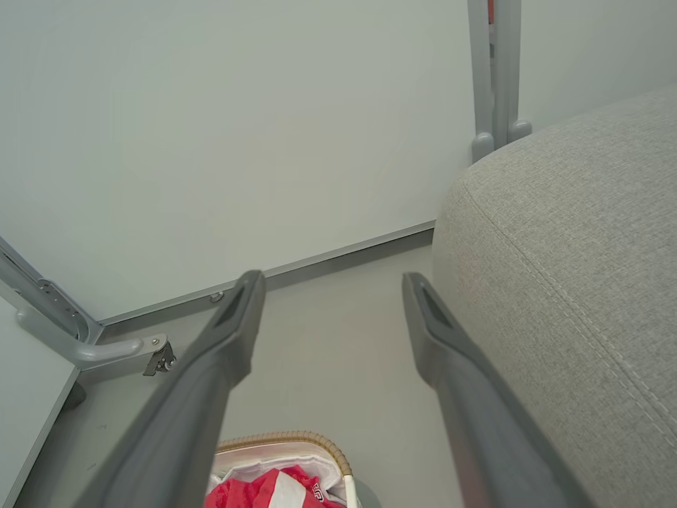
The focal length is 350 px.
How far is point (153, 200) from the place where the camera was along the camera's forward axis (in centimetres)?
64.5

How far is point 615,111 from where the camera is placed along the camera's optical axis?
349 millimetres

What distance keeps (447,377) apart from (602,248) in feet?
0.75

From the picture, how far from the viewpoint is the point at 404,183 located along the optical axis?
68.7cm

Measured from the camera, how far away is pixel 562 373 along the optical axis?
228 mm

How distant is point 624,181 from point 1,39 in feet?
2.56

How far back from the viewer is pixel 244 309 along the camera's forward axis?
3.60 inches

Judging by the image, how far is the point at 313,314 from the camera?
2.443ft

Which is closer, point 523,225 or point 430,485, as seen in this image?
point 523,225

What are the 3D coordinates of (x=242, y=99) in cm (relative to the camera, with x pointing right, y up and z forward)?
(-15.8, 25.4, 55.8)

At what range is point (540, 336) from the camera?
24.9 centimetres

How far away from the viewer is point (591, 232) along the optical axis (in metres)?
0.25

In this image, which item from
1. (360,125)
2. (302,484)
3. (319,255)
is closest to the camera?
(302,484)

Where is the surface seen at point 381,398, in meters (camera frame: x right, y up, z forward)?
(0.069, -0.235, 0.563)

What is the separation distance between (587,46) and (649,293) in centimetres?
56.1

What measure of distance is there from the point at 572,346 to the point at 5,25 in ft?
2.53

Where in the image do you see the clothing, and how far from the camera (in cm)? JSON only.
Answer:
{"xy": [273, 490], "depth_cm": 36.7}

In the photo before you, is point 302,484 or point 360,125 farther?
point 360,125
